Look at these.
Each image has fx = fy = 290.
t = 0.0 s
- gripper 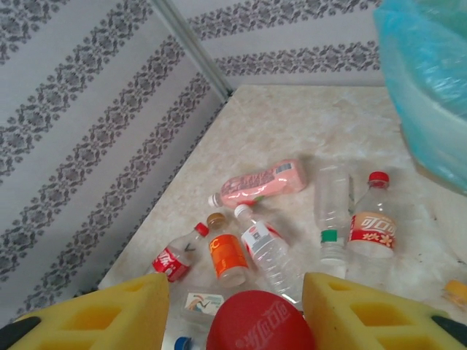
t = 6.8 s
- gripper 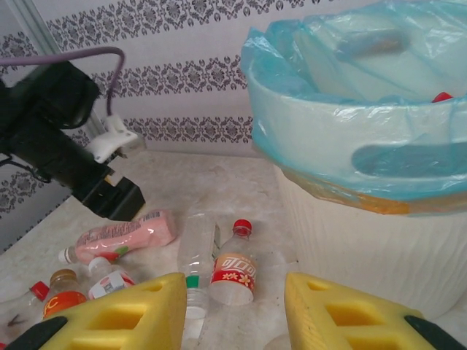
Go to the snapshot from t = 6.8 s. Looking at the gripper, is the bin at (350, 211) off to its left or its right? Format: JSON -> {"value": "right"}
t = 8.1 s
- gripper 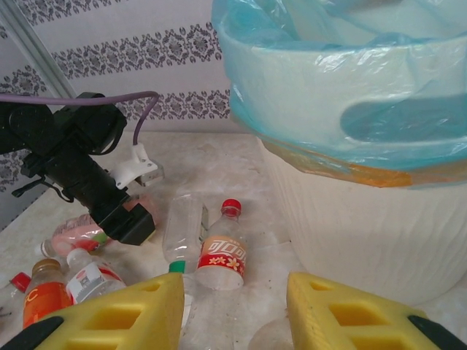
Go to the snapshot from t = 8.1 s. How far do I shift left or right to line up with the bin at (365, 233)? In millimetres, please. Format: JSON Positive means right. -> {"right_mm": 105}
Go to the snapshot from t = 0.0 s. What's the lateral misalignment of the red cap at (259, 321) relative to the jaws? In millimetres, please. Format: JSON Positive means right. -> {"right_mm": 6}
